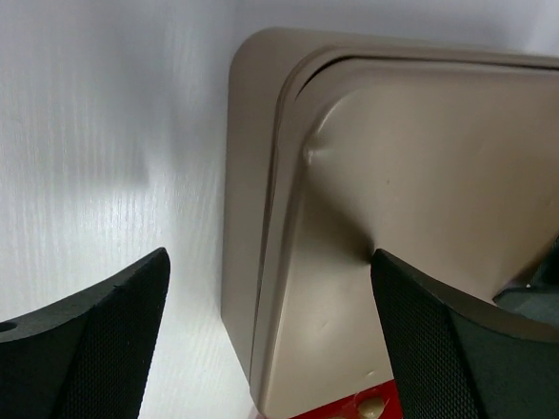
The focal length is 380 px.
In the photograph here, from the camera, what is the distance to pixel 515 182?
168mm

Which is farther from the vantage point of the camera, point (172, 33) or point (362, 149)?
point (172, 33)

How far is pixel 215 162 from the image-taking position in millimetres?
181

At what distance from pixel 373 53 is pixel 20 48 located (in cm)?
12.2

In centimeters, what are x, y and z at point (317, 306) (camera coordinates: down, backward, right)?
(4.0, -15.3, 1.6)

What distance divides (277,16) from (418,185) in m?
0.09

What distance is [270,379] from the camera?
0.17 meters

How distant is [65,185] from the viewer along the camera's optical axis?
15.8 centimetres

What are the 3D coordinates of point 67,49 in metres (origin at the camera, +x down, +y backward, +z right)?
(-0.058, -0.136, -0.078)

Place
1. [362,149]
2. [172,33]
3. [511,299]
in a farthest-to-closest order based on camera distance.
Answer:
[511,299], [172,33], [362,149]

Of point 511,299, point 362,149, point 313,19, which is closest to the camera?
point 362,149

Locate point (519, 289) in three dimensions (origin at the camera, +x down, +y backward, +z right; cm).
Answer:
(4.7, -21.6, 14.0)

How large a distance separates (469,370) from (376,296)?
2.67 inches

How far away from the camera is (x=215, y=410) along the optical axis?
0.28m

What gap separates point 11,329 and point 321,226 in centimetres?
9.2

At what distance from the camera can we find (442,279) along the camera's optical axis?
184 millimetres

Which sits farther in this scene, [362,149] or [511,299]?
[511,299]

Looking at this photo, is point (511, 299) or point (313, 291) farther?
point (511, 299)

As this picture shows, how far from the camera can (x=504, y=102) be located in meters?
0.14

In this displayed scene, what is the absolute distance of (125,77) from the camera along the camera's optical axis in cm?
14.8

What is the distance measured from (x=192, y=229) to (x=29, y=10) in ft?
0.36

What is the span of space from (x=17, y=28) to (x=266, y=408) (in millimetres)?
186

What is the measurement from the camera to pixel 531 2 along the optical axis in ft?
0.70
